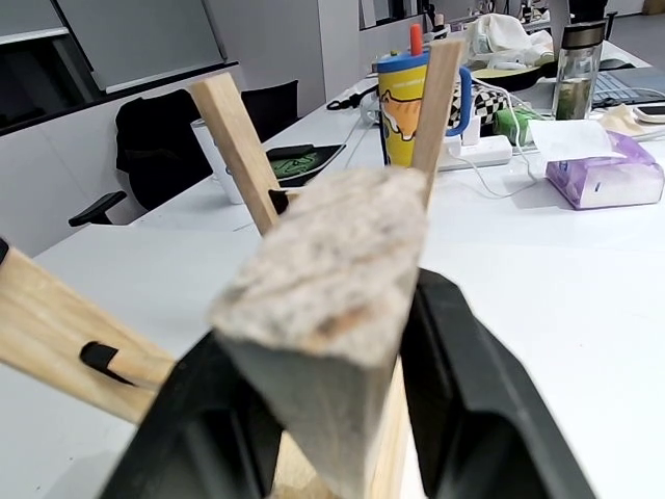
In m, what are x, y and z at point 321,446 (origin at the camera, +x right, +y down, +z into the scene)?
(-0.004, 0.043, 0.075)

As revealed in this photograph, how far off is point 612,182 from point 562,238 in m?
0.104

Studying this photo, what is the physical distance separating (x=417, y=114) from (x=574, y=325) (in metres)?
0.343

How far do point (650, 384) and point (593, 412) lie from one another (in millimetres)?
52

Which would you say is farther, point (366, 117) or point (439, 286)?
point (366, 117)

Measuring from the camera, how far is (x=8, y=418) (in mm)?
325

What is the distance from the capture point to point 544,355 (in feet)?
0.876

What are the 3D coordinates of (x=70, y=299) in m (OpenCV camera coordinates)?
(-0.123, 0.017, 0.145)

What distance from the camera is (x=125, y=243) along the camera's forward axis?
632 millimetres

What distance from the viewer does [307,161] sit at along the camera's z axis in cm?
83.9

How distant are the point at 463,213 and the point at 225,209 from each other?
479 millimetres

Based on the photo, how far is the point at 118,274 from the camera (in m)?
0.533

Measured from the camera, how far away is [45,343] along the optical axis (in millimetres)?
138

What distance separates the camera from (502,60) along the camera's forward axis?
118.9 cm

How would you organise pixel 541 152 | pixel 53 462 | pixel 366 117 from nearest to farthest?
pixel 53 462 → pixel 541 152 → pixel 366 117

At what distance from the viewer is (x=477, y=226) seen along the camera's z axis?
44.3 centimetres

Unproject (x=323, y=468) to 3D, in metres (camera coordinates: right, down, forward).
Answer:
(-0.004, 0.054, 0.083)

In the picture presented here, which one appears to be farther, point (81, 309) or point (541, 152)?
point (541, 152)

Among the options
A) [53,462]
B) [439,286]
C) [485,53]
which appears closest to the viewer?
[439,286]

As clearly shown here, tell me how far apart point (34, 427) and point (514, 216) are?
61.1cm

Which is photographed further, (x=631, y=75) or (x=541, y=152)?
(x=631, y=75)

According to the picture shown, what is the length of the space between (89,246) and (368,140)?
2.321 feet

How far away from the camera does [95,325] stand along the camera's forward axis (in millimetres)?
153
